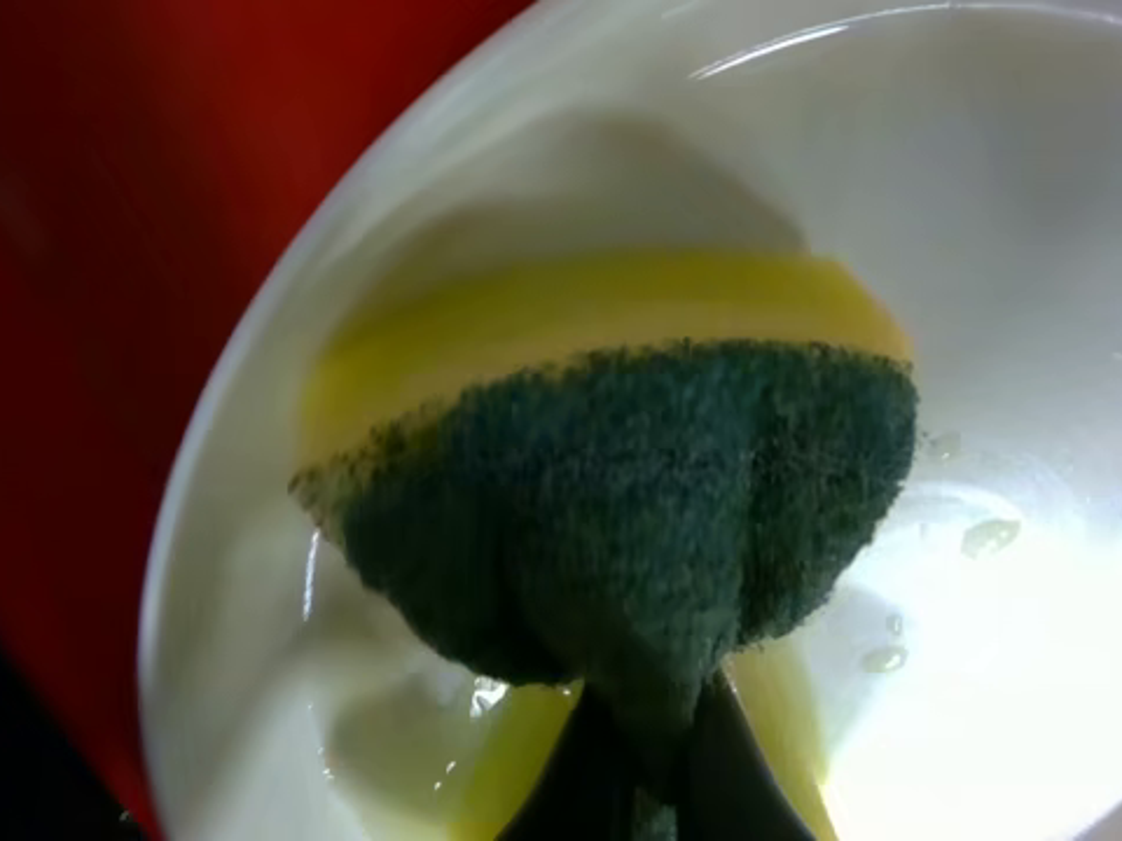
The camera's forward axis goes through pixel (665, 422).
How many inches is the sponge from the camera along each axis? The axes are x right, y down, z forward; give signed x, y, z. (-0.2, 0.0, 2.8)
